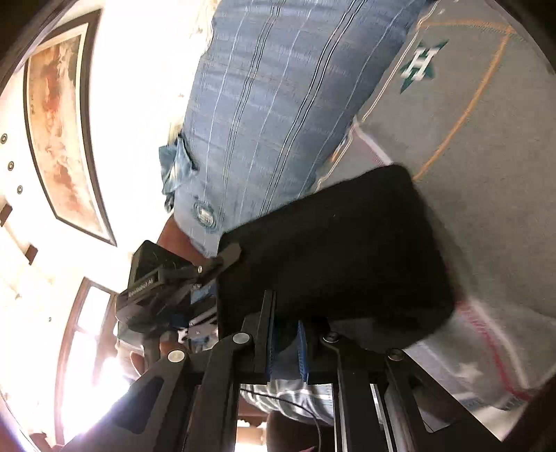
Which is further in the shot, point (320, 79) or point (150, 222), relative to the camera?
point (150, 222)

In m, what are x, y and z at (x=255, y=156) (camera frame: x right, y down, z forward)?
(-0.074, -0.223, 0.547)

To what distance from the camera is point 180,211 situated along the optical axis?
85.5 centimetres

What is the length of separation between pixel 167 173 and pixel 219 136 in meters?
0.46

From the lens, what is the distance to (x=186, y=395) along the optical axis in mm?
53

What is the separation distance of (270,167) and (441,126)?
463mm

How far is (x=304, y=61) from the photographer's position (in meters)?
0.34

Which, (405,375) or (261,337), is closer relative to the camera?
(405,375)

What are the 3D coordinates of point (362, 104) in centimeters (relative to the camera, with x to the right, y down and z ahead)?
(17.1, -29.1, 37.5)

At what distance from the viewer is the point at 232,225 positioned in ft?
2.51

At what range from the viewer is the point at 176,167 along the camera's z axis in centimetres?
70.4

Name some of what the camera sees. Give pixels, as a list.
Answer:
- bedspread (487, 174)
- pants (341, 257)

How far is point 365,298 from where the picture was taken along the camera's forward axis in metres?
0.11

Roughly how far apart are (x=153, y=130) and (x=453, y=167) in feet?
3.52

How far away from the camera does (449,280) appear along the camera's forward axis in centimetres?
11.1

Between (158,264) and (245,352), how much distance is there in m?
0.21

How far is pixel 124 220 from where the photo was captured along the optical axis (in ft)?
4.32

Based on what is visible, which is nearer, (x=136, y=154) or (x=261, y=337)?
(x=261, y=337)
